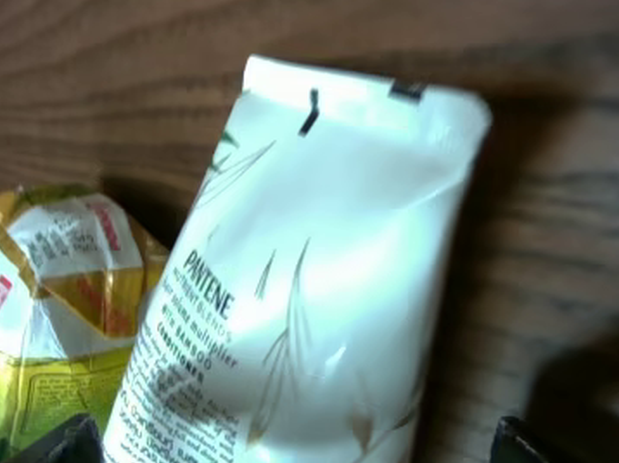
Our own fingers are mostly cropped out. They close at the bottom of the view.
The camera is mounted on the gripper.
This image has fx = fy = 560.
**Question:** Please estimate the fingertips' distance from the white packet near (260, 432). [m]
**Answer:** 0.007

